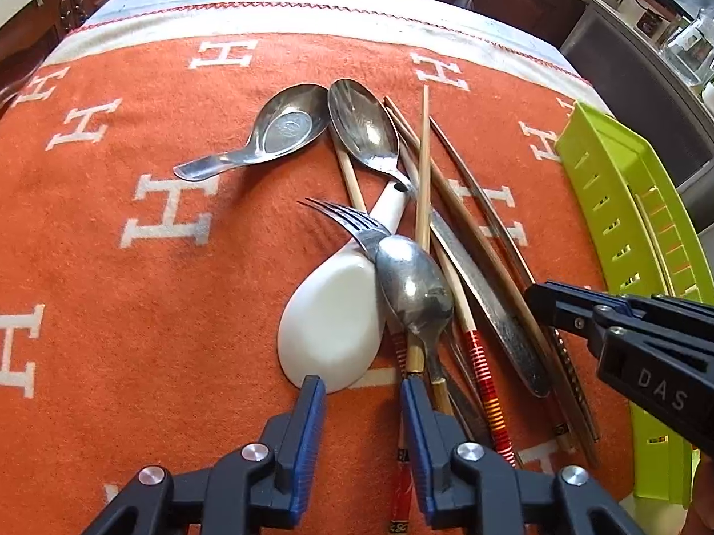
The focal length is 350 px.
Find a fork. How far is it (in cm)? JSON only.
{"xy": [368, 231], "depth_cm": 14.6}
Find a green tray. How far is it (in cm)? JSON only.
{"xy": [645, 239], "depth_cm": 16.1}
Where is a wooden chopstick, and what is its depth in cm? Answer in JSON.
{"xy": [574, 416], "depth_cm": 14.2}
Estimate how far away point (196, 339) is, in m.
0.131
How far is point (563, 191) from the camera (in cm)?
22.6
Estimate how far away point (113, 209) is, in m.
0.142
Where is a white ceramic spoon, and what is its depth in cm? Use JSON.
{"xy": [331, 329], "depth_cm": 13.1}
